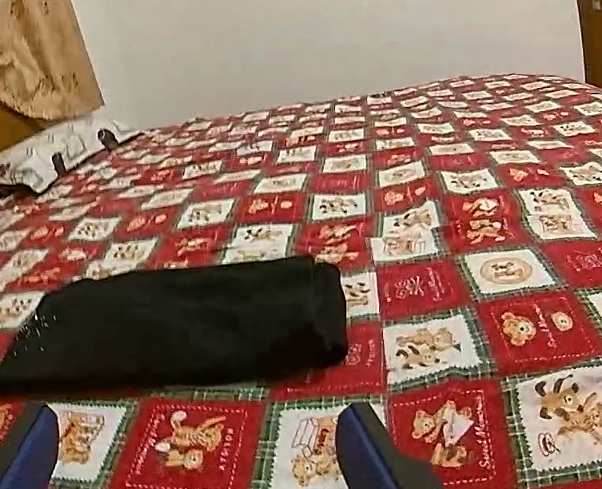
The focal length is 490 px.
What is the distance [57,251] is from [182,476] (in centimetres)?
52.2

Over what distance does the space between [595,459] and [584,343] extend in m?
0.110

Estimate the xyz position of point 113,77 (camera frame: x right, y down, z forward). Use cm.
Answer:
(-91.7, -86.8, 227.2)

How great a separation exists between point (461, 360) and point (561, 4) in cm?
252.9

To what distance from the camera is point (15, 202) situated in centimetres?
102.7

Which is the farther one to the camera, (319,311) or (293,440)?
(319,311)

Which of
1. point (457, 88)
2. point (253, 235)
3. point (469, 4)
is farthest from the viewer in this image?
point (469, 4)

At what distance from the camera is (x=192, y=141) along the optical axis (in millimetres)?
1301

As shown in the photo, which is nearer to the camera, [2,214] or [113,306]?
[113,306]

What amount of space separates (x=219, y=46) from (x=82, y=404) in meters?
2.225

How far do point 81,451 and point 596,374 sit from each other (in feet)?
1.246

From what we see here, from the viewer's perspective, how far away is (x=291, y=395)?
34.9 centimetres

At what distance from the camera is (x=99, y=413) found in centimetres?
34.3

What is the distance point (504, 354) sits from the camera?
1.135 feet

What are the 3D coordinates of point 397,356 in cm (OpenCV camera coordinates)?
(7.8, 8.6, 37.5)

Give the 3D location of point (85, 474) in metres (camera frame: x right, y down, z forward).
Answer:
(-0.144, 0.160, 0.290)

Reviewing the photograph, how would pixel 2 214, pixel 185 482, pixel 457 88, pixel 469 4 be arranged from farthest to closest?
pixel 469 4 → pixel 457 88 → pixel 2 214 → pixel 185 482

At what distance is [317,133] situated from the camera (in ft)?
3.505

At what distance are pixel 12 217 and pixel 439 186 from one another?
0.817 m

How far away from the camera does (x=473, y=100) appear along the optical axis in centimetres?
126.0

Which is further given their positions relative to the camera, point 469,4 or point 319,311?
point 469,4

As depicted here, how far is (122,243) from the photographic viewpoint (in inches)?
26.59

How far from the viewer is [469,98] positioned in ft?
4.189
